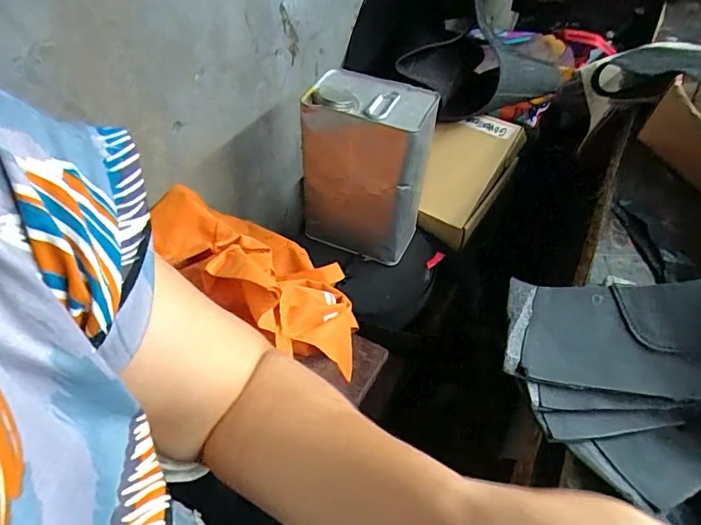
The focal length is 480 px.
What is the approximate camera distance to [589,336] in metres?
0.33

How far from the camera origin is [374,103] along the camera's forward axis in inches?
24.07

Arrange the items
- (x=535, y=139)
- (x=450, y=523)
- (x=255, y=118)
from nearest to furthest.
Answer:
(x=450, y=523) → (x=255, y=118) → (x=535, y=139)

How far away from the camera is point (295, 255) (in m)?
0.63

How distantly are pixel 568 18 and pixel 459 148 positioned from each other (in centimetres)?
59.3

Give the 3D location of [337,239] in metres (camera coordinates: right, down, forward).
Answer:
(-0.020, -0.034, 0.704)

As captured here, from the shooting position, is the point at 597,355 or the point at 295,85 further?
the point at 295,85

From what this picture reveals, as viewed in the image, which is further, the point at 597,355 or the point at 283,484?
the point at 597,355

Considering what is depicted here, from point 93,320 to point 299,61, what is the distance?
2.051ft

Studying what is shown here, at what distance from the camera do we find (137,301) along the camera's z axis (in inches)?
8.38

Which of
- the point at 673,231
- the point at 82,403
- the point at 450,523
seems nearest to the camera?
the point at 450,523

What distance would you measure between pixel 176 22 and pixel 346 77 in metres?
0.22

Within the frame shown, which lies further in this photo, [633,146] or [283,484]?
[633,146]

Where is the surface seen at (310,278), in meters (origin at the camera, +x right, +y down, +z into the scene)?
(-0.047, 0.019, 0.567)

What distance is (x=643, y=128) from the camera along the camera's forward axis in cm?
58.4

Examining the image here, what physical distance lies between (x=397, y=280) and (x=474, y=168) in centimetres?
22.3

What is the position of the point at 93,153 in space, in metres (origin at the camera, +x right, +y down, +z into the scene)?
(-0.115, -0.049, 0.213)

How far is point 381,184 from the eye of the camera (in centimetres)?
60.2

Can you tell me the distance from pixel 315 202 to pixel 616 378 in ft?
1.51

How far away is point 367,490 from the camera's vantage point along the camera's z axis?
0.650 feet

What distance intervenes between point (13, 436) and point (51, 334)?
38mm

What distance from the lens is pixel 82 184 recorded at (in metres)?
0.20

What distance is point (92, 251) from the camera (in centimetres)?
18.9
